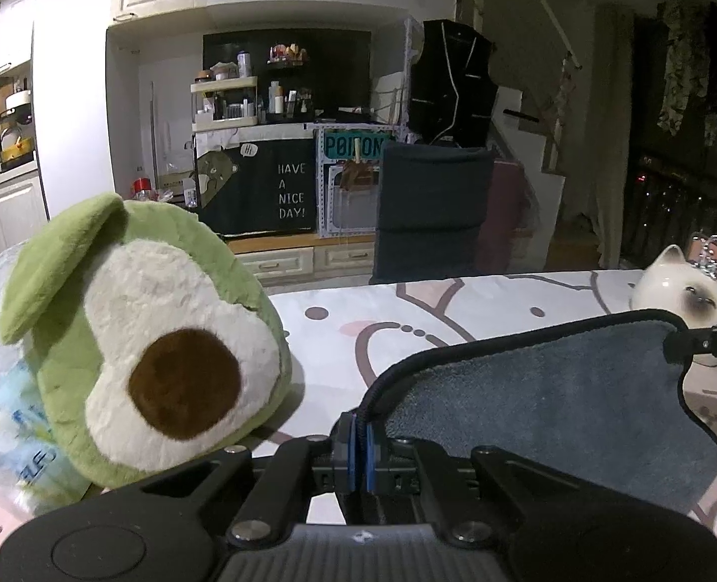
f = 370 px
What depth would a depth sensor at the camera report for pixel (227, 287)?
0.22 m.
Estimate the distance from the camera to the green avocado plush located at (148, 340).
0.18 m.
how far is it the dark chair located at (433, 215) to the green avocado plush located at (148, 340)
1.02 m.
